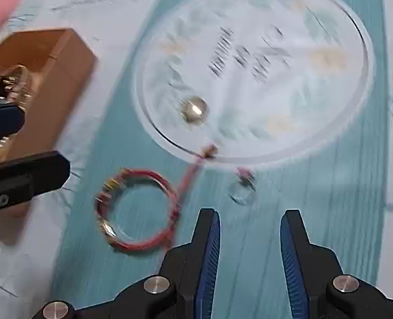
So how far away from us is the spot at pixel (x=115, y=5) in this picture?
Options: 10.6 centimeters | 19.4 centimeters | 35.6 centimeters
35.6 centimeters
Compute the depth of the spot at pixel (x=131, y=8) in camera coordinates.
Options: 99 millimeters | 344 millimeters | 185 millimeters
344 millimeters
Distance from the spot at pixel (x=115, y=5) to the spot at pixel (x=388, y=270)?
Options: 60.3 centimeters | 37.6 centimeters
37.6 centimeters
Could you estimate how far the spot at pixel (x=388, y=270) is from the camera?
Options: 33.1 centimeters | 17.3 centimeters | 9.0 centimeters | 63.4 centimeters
17.3 centimeters
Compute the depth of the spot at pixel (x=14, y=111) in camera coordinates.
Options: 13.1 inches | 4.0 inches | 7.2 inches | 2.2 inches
7.2 inches
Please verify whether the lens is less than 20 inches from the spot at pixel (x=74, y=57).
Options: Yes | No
Yes
